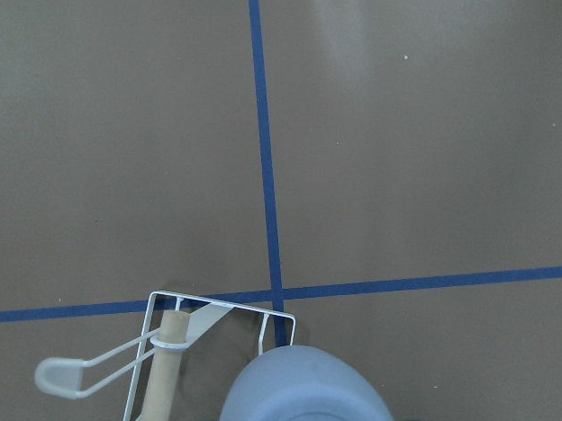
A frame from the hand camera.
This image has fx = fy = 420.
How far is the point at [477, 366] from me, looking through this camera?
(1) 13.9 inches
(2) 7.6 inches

(1)

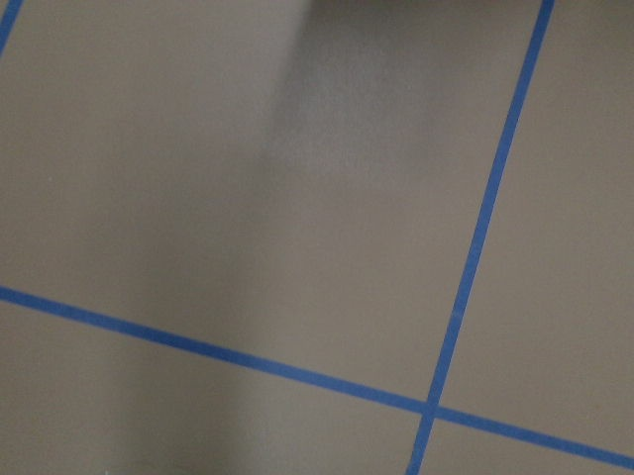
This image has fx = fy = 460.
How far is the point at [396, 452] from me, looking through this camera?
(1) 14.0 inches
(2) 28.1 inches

(1)

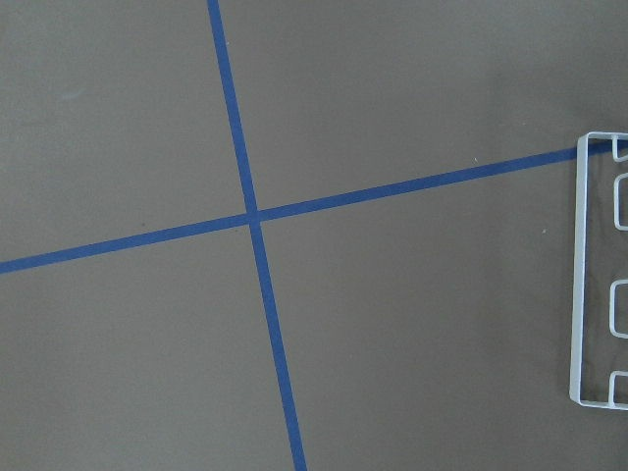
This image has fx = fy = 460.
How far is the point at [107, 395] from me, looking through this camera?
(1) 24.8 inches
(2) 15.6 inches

(2)

